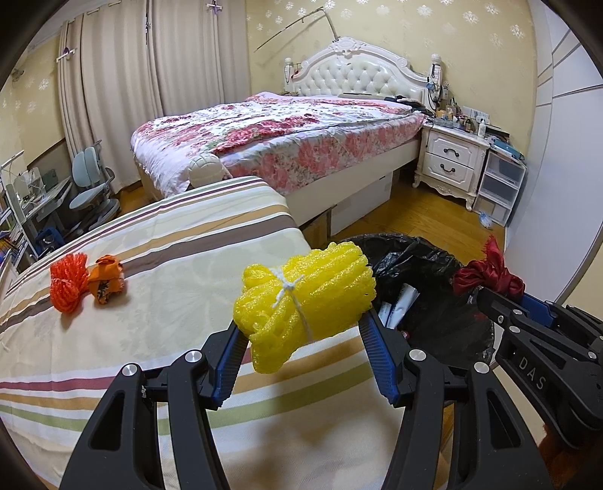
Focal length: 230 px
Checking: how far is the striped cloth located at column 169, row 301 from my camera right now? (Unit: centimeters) Around 18.2 centimeters.
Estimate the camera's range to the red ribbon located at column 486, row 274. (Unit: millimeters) Around 129 millimeters.
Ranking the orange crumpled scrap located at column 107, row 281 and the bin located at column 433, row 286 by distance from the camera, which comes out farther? The bin.
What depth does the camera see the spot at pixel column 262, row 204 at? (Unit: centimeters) Around 30.5 centimeters.
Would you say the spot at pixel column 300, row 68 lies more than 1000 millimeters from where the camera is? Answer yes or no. Yes.
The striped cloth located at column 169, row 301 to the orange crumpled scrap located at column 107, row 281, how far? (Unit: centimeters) Around 8.4 centimeters.
